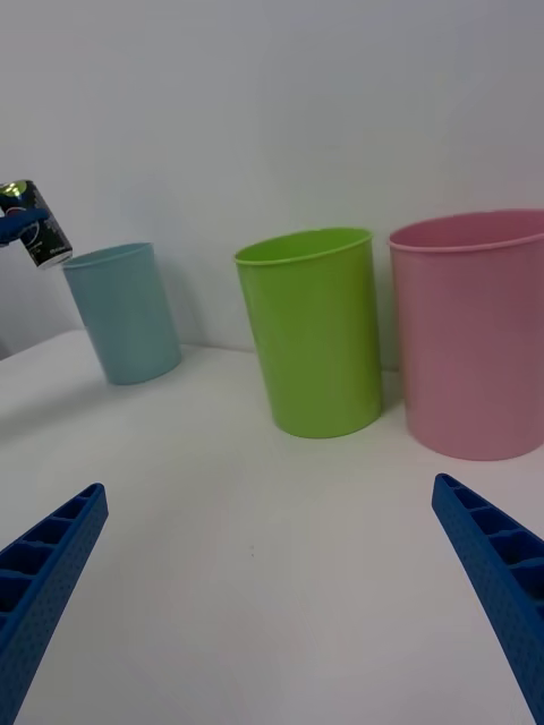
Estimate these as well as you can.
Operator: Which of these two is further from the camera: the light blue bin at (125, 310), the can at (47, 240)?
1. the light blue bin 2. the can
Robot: 1
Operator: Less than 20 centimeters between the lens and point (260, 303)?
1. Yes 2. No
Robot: 2
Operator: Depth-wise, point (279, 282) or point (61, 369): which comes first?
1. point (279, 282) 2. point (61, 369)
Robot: 1
